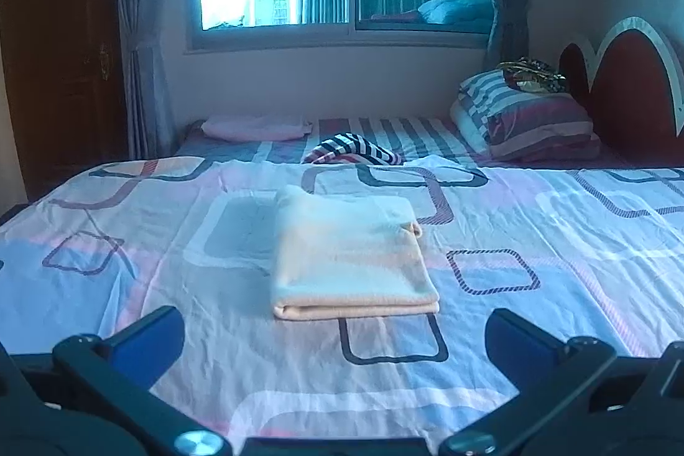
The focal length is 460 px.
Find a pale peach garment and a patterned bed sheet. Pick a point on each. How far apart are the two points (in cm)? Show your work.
Pale peach garment: pixel (352, 255), depth ≈ 56.2 cm
Patterned bed sheet: pixel (597, 252), depth ≈ 60.9 cm
Difference in the image plane ≈ 37.1 cm
Depth difference = 60.9 − 56.2 = 4.7 cm
Total distance = √(difference in the image plane² + depth difference²) = √(37.1² + 4.7²) = 37.4 cm
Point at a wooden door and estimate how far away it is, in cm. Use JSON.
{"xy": [56, 28], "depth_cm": 211.2}
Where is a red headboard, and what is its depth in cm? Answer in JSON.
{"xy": [660, 97], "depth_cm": 143.8}
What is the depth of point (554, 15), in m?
2.181
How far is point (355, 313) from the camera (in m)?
0.491
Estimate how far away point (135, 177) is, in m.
0.848
